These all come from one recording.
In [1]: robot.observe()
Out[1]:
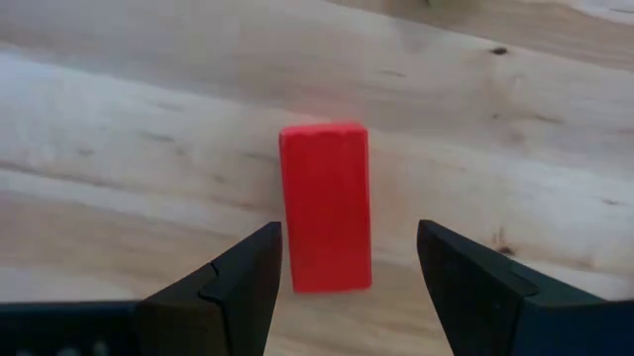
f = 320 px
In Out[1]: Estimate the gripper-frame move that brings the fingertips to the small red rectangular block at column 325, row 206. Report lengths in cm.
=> 1.0 centimetres to the left, 0.5 centimetres up and 1.2 centimetres forward
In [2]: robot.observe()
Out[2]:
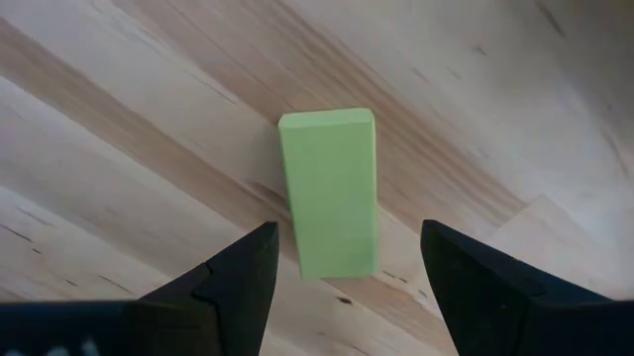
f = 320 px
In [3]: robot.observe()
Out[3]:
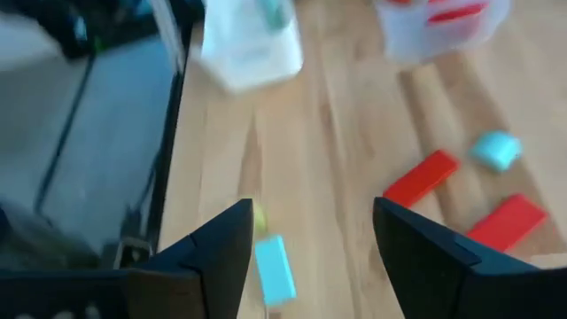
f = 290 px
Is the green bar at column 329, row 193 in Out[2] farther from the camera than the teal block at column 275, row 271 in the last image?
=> No
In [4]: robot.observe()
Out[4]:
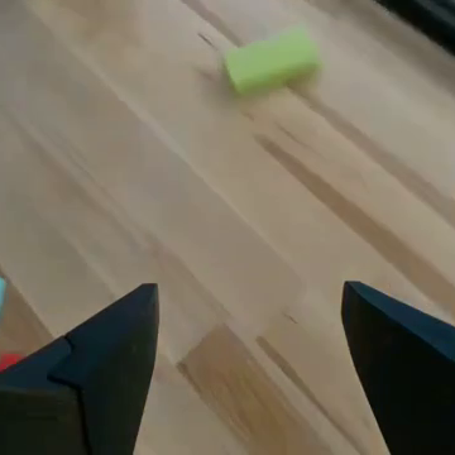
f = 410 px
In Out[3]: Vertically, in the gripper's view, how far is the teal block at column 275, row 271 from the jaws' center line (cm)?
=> 13.9 centimetres down
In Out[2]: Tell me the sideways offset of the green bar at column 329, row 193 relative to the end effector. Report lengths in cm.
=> 0.8 centimetres to the left
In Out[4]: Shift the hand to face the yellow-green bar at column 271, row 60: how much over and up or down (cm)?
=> 2.6 centimetres to the right and 6.6 centimetres up
